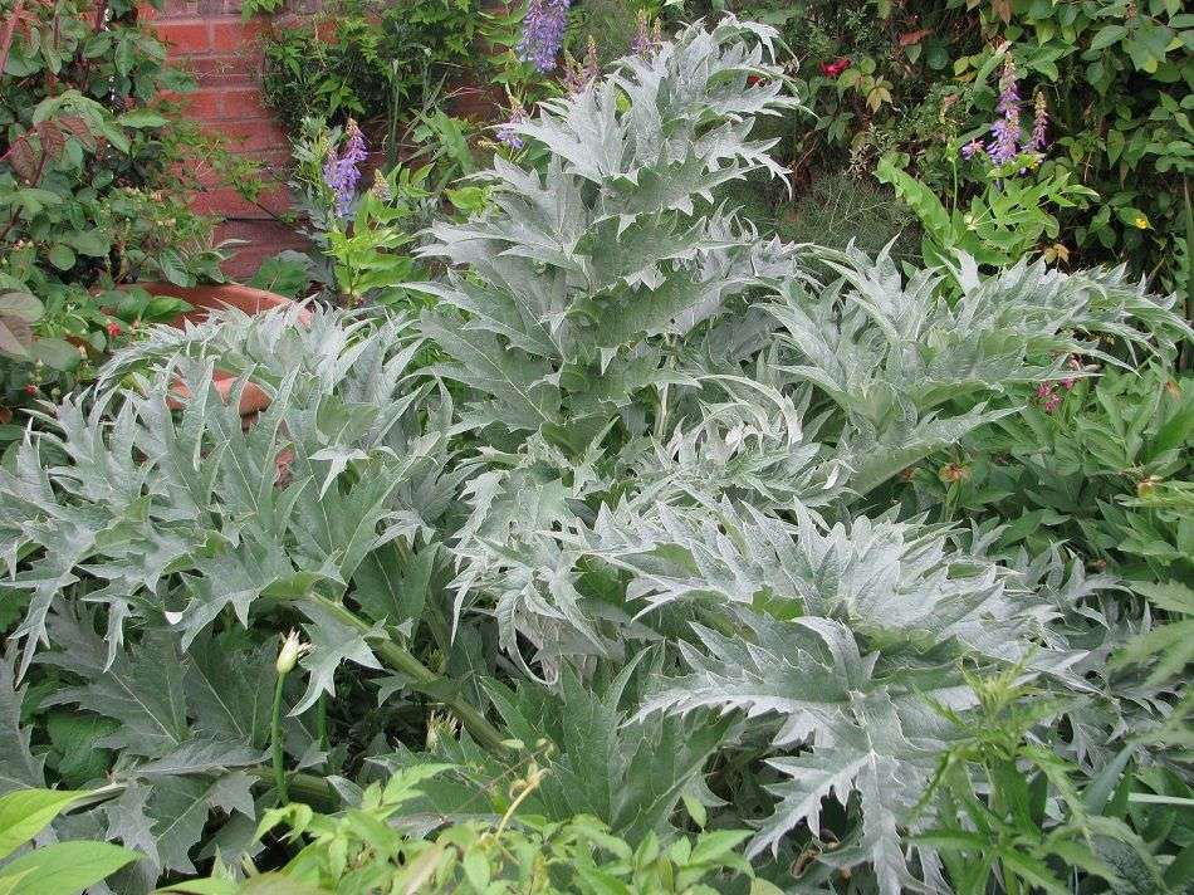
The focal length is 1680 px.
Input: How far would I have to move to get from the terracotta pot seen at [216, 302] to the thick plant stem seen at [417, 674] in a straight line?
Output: roughly 1.30 meters
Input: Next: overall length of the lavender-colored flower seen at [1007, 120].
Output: roughly 0.22 meters
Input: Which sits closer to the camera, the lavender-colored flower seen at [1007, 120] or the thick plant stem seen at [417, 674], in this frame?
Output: the thick plant stem
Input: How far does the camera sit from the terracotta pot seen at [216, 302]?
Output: roughly 3.37 meters
